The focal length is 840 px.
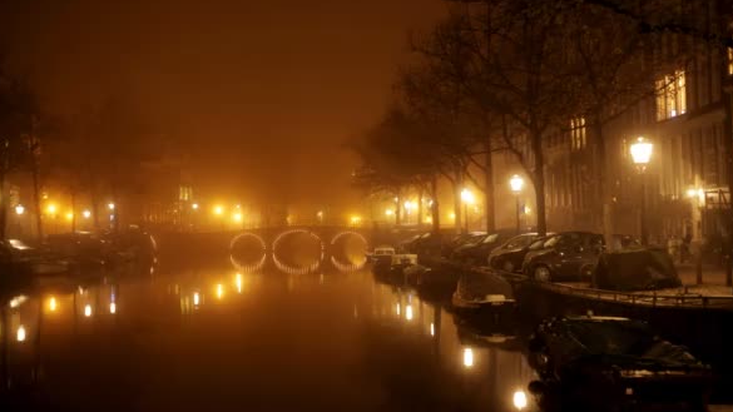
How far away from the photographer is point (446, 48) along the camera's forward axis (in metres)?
38.3

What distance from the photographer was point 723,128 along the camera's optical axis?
3661 centimetres

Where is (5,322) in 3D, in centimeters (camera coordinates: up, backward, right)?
(-404, -2884, -1250)

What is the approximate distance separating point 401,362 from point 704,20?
11.6m

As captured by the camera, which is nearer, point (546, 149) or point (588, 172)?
point (588, 172)

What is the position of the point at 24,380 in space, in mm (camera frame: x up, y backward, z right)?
(-3976, -19001, -7808)

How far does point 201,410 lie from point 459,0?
8935 mm

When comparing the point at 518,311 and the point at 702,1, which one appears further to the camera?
the point at 518,311

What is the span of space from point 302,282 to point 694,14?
3468 centimetres

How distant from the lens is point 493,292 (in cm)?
2732

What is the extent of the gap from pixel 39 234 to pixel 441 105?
28945 mm

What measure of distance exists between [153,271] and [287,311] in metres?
27.3

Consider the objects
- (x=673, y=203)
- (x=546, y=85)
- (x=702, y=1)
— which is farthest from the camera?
(x=673, y=203)

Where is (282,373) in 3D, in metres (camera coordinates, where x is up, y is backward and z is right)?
(-3.96, -19.68, -1.98)

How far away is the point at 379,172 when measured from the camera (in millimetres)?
77267

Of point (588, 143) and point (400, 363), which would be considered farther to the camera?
point (588, 143)

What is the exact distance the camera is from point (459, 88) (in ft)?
130

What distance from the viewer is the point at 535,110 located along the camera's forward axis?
35214 millimetres

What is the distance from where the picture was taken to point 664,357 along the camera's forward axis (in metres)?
14.5

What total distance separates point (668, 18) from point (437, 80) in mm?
24338

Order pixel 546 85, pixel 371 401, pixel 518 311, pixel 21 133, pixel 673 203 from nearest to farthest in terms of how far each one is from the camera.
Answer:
1. pixel 371 401
2. pixel 518 311
3. pixel 546 85
4. pixel 673 203
5. pixel 21 133

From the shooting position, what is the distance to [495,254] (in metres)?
36.4

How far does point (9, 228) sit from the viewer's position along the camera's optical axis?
232 ft
